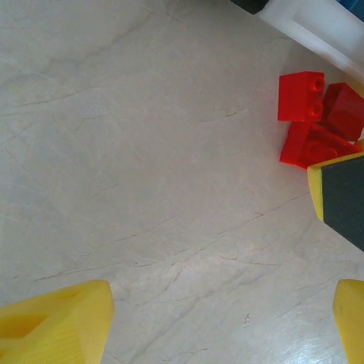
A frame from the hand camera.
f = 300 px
**Question:** With respect to the gripper, is the white container at [330, 39] located on the left or on the right?
a: left
b: right
**Answer:** b

**Question:** With respect to the gripper, is the red legos at [316, 118] located on the left or on the right?
a: left
b: right
**Answer:** b

**Question:** How far ahead along the tool axis is the white container at [330, 39] from the TCP?
a: 0.135 meters
b: 0.195 meters
**Answer:** a

**Question:** how far forward must the claw go to be level with the red legos at [316, 118]
a: 0.129 meters
b: 0.596 meters
c: 0.277 meters
d: 1.280 meters
**Answer:** a

**Question:** Q: Based on the wrist camera image, which vertical direction must the end effector shift to point directly at the white container at [330, 39]?
a: up
b: down
**Answer:** a

